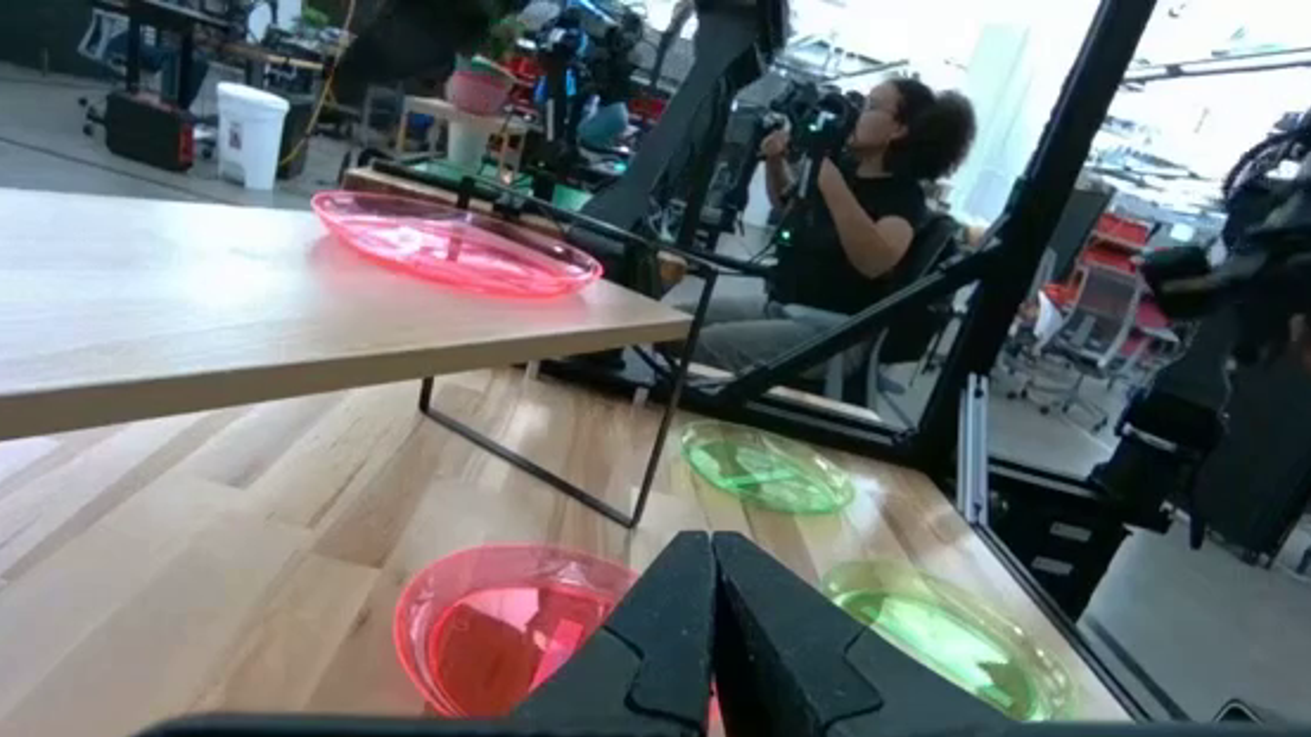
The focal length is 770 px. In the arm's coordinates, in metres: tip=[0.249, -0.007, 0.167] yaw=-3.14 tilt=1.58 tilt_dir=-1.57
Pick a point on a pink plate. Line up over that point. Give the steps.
Pink plate: pixel (503, 252)
Going straight down, the gripper lands: below the picture
Gap right in the picture ≈ -0.094 m
Gap up in the picture ≈ 0.367 m
Picture right, in the arm's axes = (cos(yaw), sin(yaw)) = (cos(-3.14), sin(-3.14)) = (-1.000, -0.002)
Picture up, in the arm's axes = (-sin(yaw), cos(yaw)) = (0.002, -1.000)
Move = gap right × picture right + gap up × picture up = -0.094 × (-1.000, -0.002) + 0.367 × (0.002, -1.000) = (0.095, -0.367) m
Target = tip + move = (0.249, -0.007) + (0.095, -0.367) = (0.344, -0.374) m
Distance to move = √(0.095² + (-0.367)²) = 0.379 m
Lined up before moving (within 0.02 m)? 0.379 ≥ 0.02, so no
